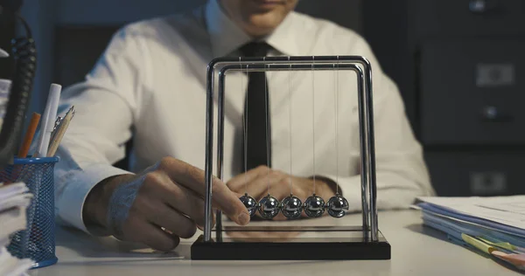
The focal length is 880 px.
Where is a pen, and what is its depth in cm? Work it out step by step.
Pixel: (48, 120)
Edges: (39, 155), (56, 84)
Size in pixels = √((56 − 39)² + (155 − 84)²) = 73 px
Real size ≈ 7.2 cm
Distance from the camera = focal length × real size ÷ size in pixels = 880 × 7.2 ÷ 73 = 86.8 cm
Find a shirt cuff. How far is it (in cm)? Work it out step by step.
Pixel: (80, 192)
Edges: (63, 221), (98, 164)
Size in pixels = √((98 − 63)² + (221 − 164)²) = 67 px
Real size ≈ 8.4 cm
Distance from the camera = focal length × real size ÷ size in pixels = 880 × 8.4 ÷ 67 = 110.3 cm
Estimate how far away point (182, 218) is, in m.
0.95
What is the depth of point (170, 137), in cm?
163.1
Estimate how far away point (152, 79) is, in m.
1.64
